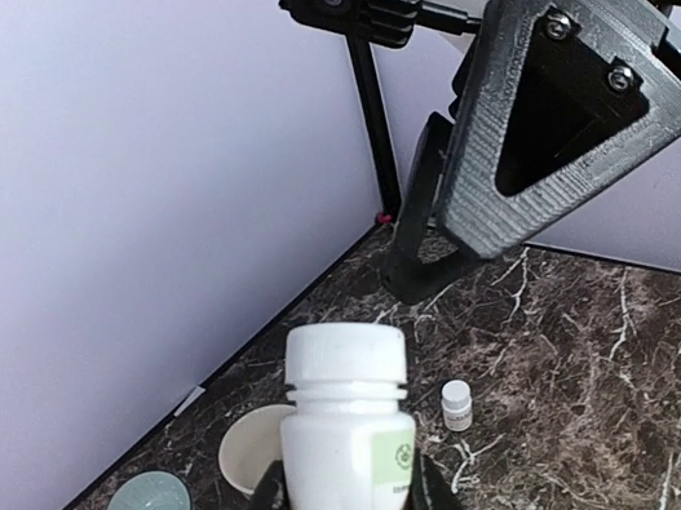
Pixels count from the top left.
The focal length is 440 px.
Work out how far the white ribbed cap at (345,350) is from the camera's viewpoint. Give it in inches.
3.2 inches
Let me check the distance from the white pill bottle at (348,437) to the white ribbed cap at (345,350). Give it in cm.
1.6 centimeters
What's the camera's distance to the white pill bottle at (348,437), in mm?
75 millimeters
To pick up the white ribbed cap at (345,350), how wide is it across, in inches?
0.4 inches
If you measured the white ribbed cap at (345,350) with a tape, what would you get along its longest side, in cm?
2.4 centimeters
